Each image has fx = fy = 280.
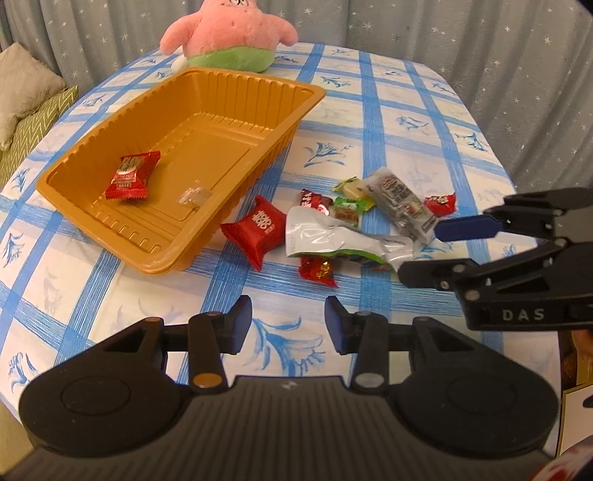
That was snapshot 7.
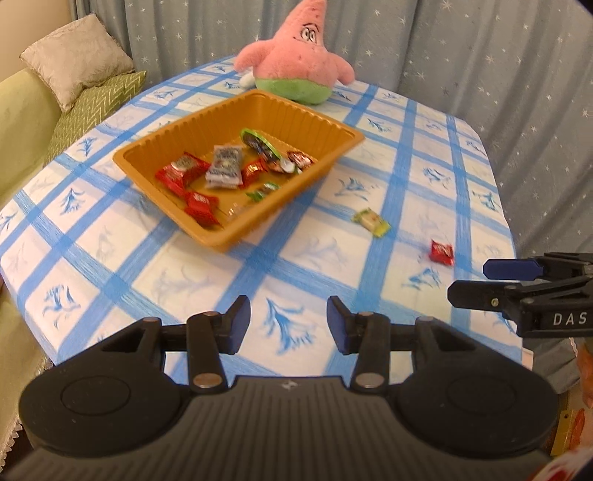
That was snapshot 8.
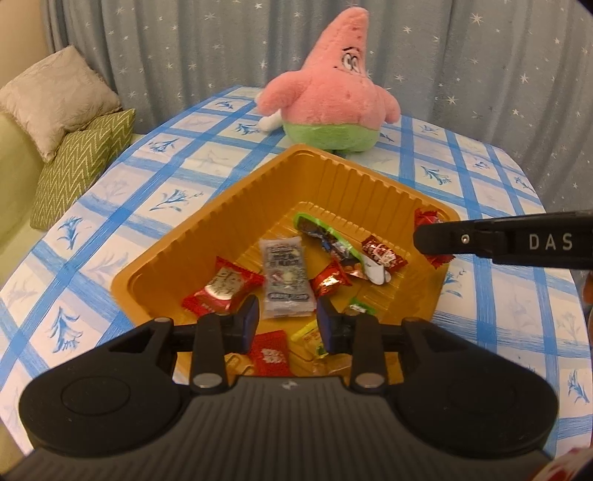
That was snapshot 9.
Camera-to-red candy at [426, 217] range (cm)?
16.7
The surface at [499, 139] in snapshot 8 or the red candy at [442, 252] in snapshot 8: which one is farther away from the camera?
surface at [499, 139] in snapshot 8
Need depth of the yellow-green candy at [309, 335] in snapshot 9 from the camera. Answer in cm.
23.1
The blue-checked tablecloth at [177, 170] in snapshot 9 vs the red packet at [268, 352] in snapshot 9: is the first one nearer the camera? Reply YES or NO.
NO.
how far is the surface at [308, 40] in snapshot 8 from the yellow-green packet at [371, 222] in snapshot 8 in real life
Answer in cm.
38.1
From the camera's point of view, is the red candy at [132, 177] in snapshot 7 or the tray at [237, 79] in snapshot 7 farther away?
tray
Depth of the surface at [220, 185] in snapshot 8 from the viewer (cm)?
34.1
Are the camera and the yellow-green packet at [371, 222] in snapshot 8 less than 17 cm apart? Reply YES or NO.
NO.
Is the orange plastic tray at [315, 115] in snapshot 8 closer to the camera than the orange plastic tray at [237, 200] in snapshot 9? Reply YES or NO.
NO.
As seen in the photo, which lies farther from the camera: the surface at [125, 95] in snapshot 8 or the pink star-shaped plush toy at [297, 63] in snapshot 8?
surface at [125, 95] in snapshot 8
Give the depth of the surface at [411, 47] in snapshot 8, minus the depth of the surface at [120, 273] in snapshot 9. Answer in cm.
42.1
